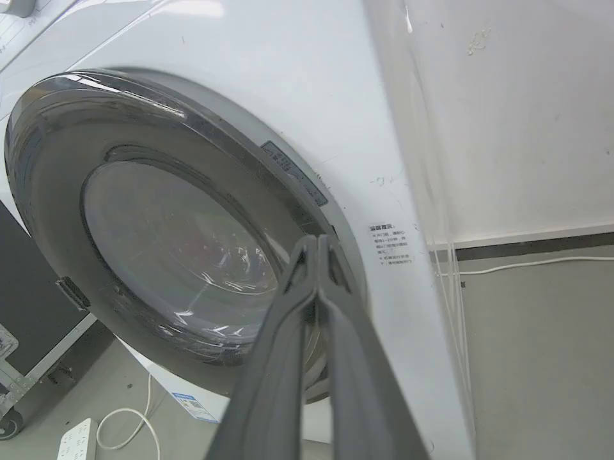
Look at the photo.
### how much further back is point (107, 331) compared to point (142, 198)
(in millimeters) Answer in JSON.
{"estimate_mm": 937}

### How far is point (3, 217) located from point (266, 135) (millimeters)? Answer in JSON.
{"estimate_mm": 1141}

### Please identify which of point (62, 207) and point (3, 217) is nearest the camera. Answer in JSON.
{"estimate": "point (62, 207)"}

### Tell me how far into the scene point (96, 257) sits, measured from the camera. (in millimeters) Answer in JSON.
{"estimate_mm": 477}

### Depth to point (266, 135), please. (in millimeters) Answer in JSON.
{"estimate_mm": 260}

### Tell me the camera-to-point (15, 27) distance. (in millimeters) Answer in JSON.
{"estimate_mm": 308}

